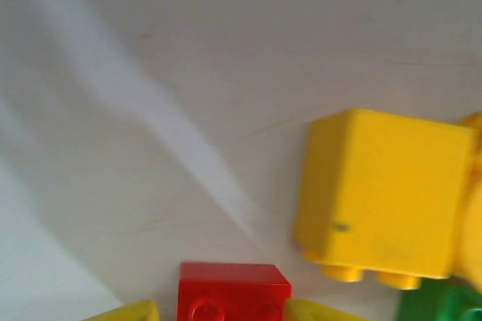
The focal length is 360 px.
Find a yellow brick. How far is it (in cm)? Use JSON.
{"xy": [387, 175], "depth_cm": 8.5}
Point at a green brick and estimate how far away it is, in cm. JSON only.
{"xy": [445, 312], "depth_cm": 10.1}
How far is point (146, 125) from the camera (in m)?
0.111
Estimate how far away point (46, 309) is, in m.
0.113
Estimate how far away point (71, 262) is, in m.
0.112
